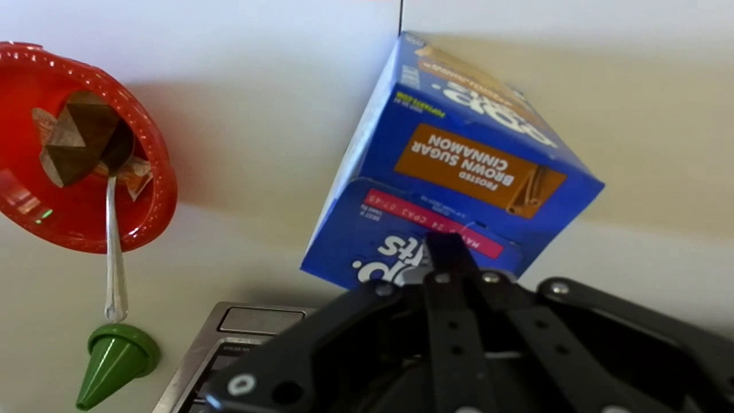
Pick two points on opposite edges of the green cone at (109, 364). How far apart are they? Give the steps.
Physical span ~ 6.3 cm
Endpoints: (91, 333), (123, 386)
Span in the image = sqrt((123 - 91)**2 + (386 - 333)**2) = 62 px
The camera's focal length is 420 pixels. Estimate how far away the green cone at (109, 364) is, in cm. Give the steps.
Distance = focal length * physical span / span in the image = 420 * 6.3 / 62 = 42.7 cm
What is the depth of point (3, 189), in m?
0.301
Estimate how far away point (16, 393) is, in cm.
50.1
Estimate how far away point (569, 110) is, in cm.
28.0
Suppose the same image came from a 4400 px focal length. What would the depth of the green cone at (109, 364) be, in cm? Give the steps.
Distance = focal length * physical span / span in the image = 4400 * 6.3 / 62 = 447.1 cm
